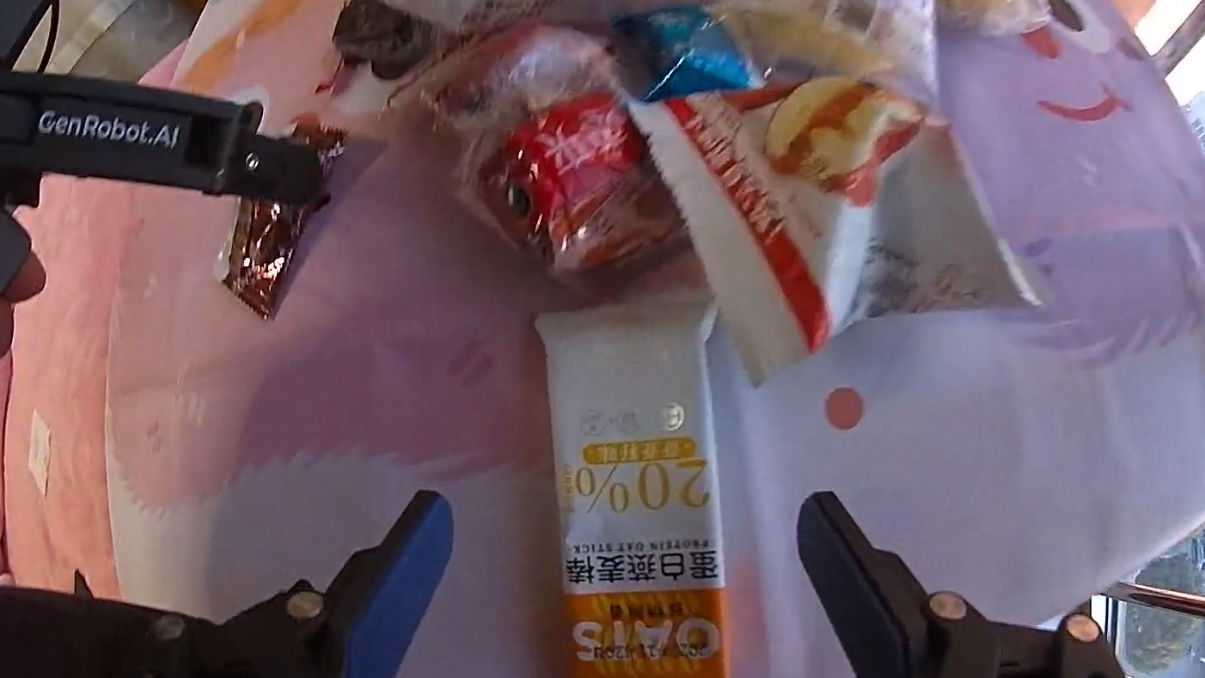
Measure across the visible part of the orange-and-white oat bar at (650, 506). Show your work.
Real size ~ 4.1 cm
Edge pixels: (560, 515), (717, 501)
Apparent size = sqrt((717 - 560)**2 + (515 - 501)**2) = 158 px
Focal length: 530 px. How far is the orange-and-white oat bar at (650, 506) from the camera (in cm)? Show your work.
Depth = focal length * real size / apparent size = 530 * 4.1 / 158 = 13.8 cm
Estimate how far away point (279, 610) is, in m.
0.064
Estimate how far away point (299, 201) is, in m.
0.137
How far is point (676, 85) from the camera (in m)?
0.143
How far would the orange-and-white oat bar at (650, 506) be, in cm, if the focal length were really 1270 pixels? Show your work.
Depth = focal length * real size / apparent size = 1270 * 4.1 / 158 = 33.0 cm
